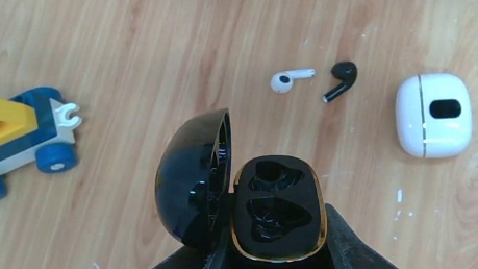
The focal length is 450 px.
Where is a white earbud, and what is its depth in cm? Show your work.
Pixel: (283, 78)
Edge pixels: (271, 86), (315, 71)
Apparent size = sqrt((315 - 271)**2 + (86 - 71)**2) = 46 px
Actual size ~ 3.3 cm
Distance from the camera = focal length * actual size / apparent size = 450 * 3.3 / 46 = 32.3 cm
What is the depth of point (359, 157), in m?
0.301
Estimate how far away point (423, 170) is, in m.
0.291
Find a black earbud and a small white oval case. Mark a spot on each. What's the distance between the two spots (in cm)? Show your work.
Black earbud: pixel (345, 71), depth ~ 30.5 cm
Small white oval case: pixel (433, 109), depth ~ 27.4 cm
Difference across the image ~ 5.8 cm
Depth difference = 30.5 - 27.4 = 3.1 cm
Distance = sqrt(difference across the image**2 + depth difference**2) = sqrt(5.8**2 + 3.1**2) = 6.6 cm
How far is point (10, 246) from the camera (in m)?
0.342
